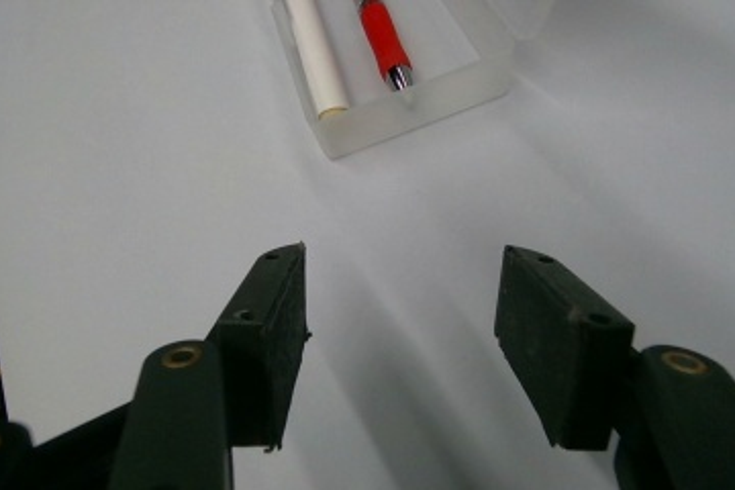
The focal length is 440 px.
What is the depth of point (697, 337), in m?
0.108
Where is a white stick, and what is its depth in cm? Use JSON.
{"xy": [309, 33], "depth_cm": 17.6}
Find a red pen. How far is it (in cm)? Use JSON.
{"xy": [393, 62], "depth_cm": 15.8}
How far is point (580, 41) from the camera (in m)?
0.158
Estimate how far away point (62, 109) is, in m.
0.214
